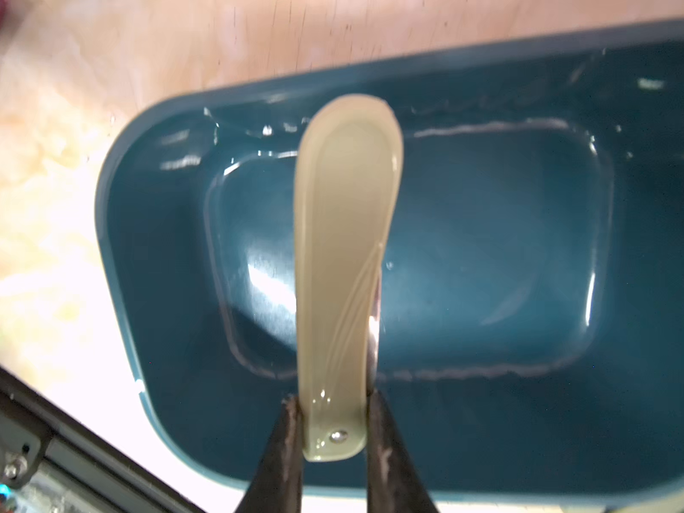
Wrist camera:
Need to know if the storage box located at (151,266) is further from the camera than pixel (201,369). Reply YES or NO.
NO
